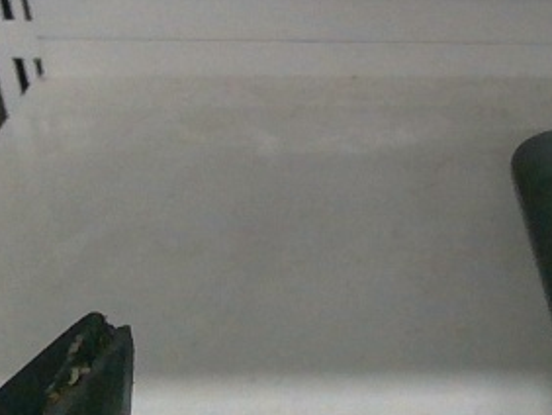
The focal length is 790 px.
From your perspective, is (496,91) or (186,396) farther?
(496,91)

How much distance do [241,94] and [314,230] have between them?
11.9 cm

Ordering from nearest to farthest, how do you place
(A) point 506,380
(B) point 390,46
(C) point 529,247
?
1. (A) point 506,380
2. (C) point 529,247
3. (B) point 390,46

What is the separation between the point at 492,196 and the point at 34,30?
0.842 feet

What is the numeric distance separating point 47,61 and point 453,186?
0.23m

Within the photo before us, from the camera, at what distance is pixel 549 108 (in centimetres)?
39.4

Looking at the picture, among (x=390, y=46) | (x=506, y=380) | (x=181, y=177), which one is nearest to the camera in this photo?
(x=506, y=380)

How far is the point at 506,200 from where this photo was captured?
1.096 feet

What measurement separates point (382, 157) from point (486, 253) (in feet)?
0.26

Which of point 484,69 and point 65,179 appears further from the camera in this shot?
point 484,69

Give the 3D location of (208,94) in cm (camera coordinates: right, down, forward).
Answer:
(-3.5, -6.0, 42.0)

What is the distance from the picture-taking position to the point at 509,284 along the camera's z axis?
11.56 inches

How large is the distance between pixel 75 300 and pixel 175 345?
0.05 metres

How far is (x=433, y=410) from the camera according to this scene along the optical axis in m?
0.25

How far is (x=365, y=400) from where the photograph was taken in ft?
0.84

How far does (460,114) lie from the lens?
394 millimetres

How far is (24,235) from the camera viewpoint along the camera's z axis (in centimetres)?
33.6

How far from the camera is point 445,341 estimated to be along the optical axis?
27.3 cm

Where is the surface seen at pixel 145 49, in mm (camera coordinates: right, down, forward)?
(-70, -86, 431)

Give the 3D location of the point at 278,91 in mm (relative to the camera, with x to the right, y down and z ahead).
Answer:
(2, -63, 421)

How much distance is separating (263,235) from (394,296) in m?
0.06

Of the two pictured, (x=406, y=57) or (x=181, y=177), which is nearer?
(x=181, y=177)

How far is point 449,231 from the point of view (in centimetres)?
32.1
